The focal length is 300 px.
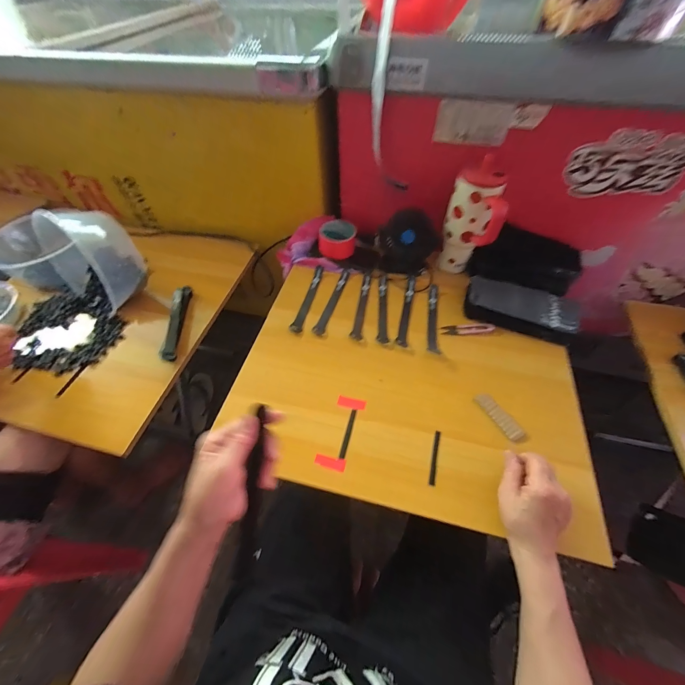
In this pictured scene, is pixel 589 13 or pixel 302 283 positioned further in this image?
pixel 302 283

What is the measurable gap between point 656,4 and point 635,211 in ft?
1.057

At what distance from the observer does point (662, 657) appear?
2.597 feet

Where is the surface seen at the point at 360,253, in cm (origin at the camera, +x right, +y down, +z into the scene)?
(4.4, -22.3, 74.2)

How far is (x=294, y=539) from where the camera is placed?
0.527 m

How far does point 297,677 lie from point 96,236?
2.710 feet

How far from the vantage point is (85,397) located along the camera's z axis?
67.9cm

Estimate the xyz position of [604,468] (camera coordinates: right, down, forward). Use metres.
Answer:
(0.887, 0.427, 1.003)

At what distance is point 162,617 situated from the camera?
0.958 ft

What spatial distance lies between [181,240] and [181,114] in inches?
14.06

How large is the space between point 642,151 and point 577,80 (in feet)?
0.536

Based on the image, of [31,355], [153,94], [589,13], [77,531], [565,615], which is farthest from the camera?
[77,531]

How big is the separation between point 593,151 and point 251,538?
910 mm

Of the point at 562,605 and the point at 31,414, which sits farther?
the point at 31,414

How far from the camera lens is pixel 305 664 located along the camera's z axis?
0.296 meters

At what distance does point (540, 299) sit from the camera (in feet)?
1.824

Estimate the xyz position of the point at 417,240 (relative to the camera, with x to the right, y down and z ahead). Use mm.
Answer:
(166, -225, 653)

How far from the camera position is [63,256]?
0.725 meters

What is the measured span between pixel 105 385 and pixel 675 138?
1.210m

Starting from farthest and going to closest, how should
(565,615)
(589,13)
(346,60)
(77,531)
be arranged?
(77,531) → (346,60) → (589,13) → (565,615)

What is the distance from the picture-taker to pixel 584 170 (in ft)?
1.805

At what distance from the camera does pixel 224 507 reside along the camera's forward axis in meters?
0.300

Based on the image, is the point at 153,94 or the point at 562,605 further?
the point at 153,94
